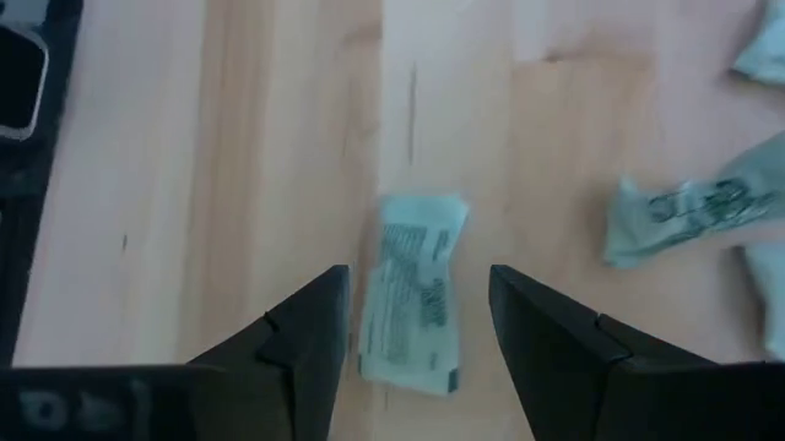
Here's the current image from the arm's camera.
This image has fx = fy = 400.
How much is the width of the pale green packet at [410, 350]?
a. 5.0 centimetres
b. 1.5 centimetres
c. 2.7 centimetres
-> c
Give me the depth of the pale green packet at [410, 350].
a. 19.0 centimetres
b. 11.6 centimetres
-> b
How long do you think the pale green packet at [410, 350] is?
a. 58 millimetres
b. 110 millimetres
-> a
